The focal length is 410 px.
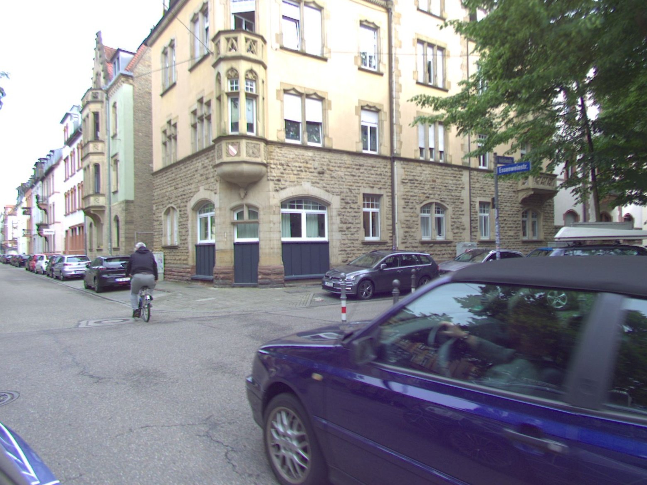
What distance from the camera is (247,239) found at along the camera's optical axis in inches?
631

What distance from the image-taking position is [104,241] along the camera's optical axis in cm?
2992

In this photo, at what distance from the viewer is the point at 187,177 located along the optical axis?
18290mm

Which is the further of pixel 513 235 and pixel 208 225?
pixel 513 235

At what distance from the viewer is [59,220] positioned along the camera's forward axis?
1970 inches

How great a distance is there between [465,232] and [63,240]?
41.4 metres

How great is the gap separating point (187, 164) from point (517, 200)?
17516 millimetres

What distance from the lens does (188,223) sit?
18.3 metres

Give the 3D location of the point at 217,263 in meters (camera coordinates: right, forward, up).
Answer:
(-3.99, 16.02, -0.78)

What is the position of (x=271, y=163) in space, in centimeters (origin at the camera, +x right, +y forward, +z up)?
(-192, 1564, 286)

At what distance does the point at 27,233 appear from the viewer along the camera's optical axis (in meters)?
77.1

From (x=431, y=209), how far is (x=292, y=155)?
7.58 metres

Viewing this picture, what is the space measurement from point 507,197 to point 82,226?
34.5m

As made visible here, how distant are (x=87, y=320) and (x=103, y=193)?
22.5 meters

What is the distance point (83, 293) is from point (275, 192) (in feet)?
29.3

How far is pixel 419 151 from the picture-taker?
63.9ft

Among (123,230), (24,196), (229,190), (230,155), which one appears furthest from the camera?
(24,196)

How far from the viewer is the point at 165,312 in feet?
36.5

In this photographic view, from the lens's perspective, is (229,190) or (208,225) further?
(208,225)

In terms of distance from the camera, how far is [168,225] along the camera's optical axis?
20832mm

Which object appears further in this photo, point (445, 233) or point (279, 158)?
point (445, 233)

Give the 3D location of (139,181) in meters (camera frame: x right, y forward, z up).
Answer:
(-11.62, 26.99, 3.74)

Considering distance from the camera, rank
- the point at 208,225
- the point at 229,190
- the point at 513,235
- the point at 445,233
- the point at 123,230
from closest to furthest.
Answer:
1. the point at 229,190
2. the point at 208,225
3. the point at 445,233
4. the point at 513,235
5. the point at 123,230
